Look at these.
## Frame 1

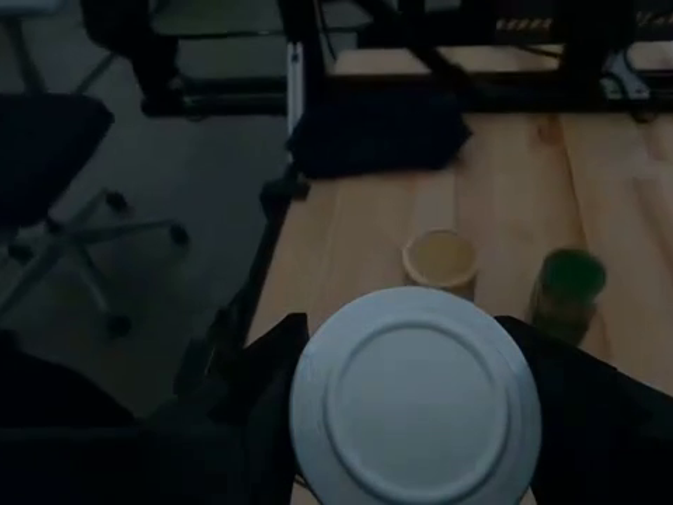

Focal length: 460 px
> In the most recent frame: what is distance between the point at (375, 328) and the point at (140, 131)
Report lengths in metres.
2.51
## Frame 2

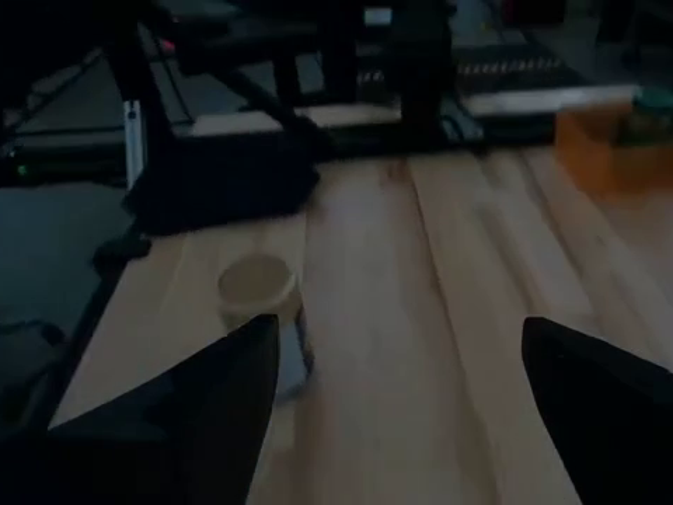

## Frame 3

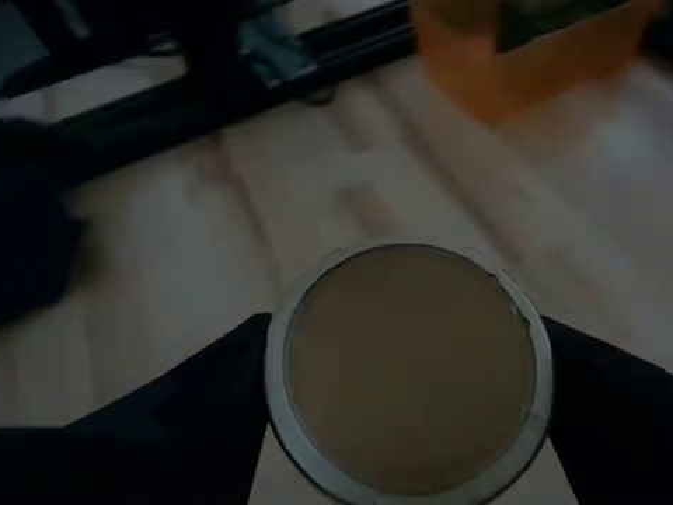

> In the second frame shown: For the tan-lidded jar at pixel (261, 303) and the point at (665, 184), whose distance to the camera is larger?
point at (665, 184)
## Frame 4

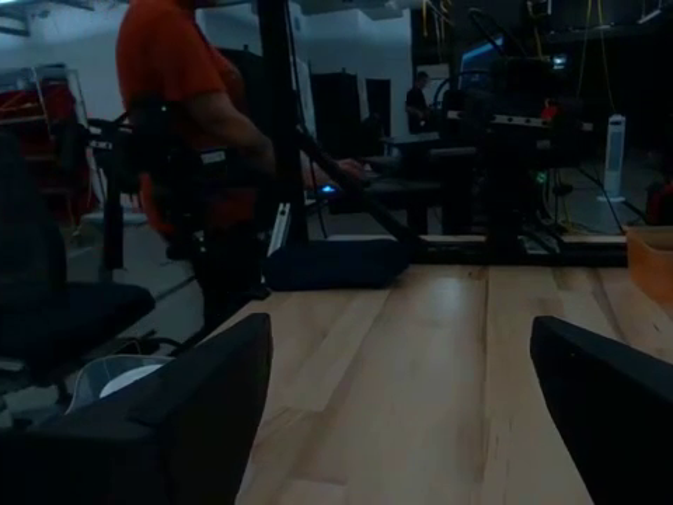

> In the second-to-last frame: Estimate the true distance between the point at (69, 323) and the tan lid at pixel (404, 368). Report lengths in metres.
0.32
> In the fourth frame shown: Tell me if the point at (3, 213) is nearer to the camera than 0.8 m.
Nope
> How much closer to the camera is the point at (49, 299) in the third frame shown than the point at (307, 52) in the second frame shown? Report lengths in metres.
0.66
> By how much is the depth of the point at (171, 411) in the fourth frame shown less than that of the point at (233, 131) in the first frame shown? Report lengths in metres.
2.14
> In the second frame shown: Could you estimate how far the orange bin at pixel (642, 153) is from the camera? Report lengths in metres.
0.50
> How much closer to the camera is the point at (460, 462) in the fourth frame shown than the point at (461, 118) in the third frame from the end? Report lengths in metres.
0.32
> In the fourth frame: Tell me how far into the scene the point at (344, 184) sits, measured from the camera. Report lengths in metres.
0.79
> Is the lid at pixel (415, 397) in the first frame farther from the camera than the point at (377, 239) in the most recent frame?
Nope
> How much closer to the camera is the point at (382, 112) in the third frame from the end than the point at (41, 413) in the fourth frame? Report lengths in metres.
1.03
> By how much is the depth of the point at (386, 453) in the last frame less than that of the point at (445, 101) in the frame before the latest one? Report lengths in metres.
0.06
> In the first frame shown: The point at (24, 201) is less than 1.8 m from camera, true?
Yep
